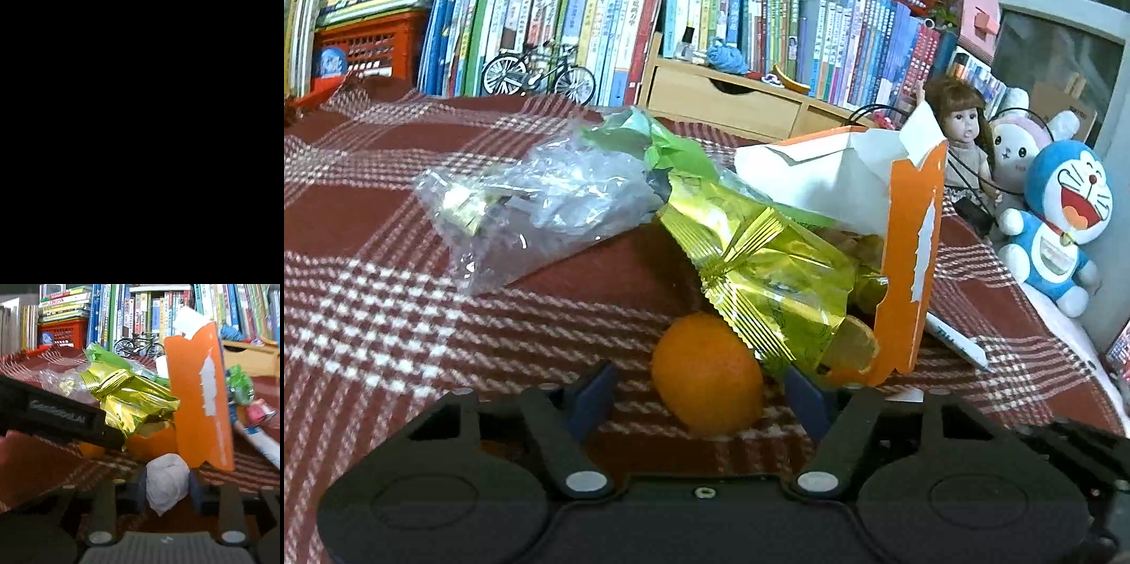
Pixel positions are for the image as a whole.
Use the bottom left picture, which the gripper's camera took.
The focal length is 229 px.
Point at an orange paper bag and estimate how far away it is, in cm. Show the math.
Location: (201, 402)
Edges: (191, 338), (207, 462)
Span in the image = sqrt((207 - 191)^2 + (462 - 338)^2) = 125 px
Real span ≈ 11.4 cm
Depth = focal length * real span / span in the image = 229 * 11.4 / 125 = 20.9 cm
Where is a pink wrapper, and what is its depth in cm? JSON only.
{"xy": [258, 411], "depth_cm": 27.4}
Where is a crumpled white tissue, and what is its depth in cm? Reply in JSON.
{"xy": [167, 482], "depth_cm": 11.8}
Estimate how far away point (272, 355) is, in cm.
57.8
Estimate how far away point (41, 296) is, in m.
0.841
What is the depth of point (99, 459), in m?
0.215
